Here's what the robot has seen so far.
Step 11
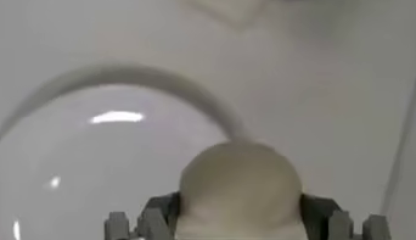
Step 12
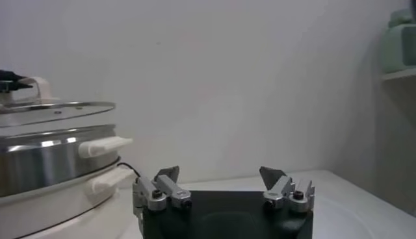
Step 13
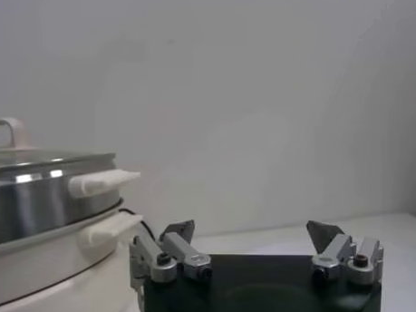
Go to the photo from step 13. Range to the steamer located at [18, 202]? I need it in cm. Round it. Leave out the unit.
30

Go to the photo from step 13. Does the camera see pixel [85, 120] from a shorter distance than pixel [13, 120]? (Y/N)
N.

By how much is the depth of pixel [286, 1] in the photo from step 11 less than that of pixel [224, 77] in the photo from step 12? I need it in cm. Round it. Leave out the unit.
19

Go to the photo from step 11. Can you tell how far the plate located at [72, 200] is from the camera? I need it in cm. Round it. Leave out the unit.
46

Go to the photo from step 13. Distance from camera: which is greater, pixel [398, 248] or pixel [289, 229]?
pixel [289, 229]

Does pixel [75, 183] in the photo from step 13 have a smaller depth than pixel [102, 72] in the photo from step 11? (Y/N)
Y.

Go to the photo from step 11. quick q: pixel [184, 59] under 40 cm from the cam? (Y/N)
N.

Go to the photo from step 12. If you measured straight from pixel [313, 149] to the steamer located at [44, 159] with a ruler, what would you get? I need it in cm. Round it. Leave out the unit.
69

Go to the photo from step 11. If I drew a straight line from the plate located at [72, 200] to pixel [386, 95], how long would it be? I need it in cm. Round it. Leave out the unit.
42

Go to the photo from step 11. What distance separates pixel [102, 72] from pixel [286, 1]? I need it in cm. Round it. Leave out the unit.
24

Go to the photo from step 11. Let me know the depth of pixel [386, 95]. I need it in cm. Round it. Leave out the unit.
53

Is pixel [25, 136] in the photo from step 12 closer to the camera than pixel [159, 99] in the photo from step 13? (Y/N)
Y.

